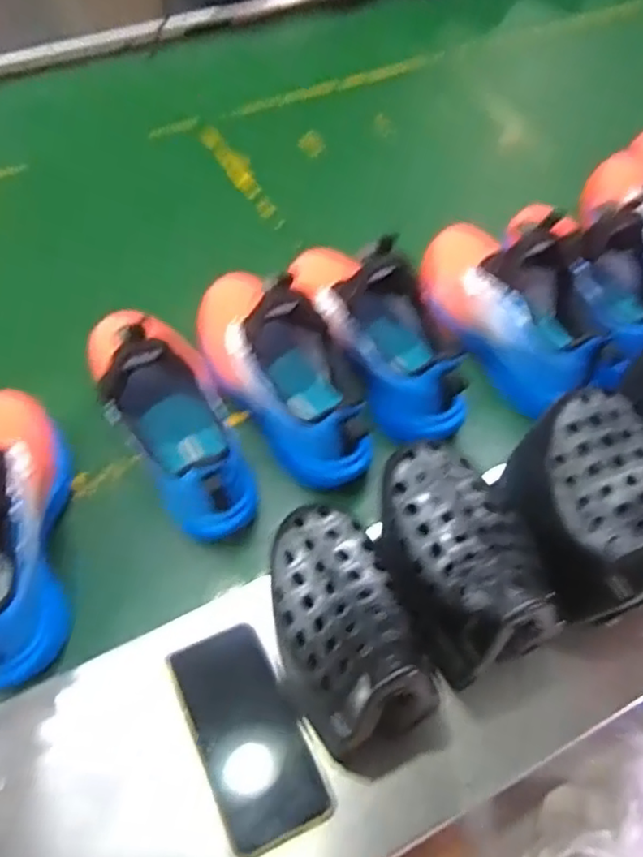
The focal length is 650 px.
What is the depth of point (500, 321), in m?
0.593
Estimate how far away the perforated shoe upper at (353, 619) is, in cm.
38.4
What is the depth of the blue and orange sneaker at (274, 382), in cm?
57.6
